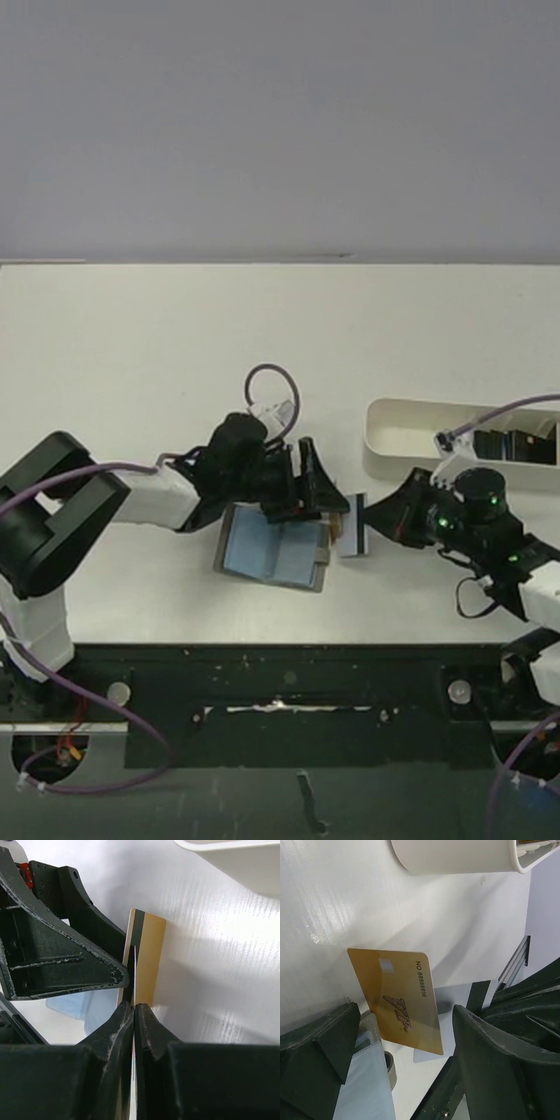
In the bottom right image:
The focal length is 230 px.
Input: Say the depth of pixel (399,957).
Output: 12.3 centimetres
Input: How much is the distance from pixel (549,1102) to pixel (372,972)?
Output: 11.1 centimetres
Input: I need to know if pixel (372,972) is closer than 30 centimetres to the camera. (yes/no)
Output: yes
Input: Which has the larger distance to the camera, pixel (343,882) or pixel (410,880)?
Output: pixel (410,880)
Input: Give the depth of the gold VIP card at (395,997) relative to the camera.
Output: 14.3 centimetres
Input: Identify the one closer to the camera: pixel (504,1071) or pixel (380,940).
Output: pixel (504,1071)
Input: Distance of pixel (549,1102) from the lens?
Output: 5.2 centimetres
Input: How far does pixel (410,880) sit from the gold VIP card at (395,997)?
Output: 9.2 centimetres
